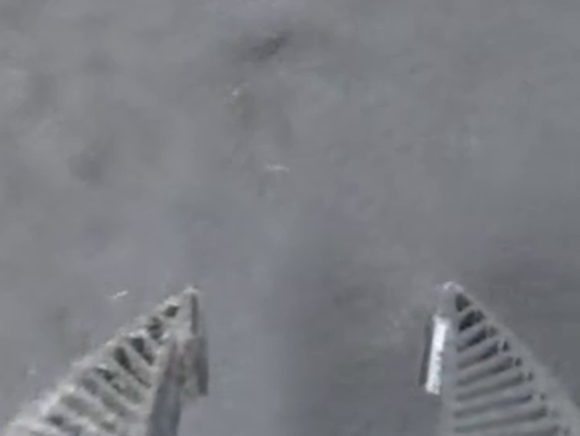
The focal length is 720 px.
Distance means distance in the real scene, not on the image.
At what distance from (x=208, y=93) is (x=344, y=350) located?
0.062 metres

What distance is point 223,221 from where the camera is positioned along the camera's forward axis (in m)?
0.151

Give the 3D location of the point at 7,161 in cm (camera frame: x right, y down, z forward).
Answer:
(-6.2, -1.2, 15.6)

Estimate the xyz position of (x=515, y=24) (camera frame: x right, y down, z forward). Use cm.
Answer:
(4.7, -4.0, 15.3)

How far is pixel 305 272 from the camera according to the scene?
14.8 centimetres

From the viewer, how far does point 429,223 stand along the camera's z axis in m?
0.148

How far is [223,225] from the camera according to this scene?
0.151 m

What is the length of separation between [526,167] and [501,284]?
24mm

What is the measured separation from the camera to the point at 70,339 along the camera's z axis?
0.150 m

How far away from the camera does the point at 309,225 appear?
150 millimetres

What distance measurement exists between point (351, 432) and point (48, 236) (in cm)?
7.5

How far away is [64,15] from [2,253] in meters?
0.054

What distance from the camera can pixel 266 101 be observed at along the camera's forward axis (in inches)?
6.07

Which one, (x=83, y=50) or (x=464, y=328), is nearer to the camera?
(x=464, y=328)

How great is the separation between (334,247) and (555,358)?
0.048 meters

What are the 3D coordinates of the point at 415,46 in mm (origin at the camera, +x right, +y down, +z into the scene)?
(27, -36, 154)

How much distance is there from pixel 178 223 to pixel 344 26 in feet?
0.181

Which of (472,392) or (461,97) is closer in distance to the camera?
(472,392)

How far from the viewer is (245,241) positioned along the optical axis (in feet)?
0.493

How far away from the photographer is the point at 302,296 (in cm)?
14.8
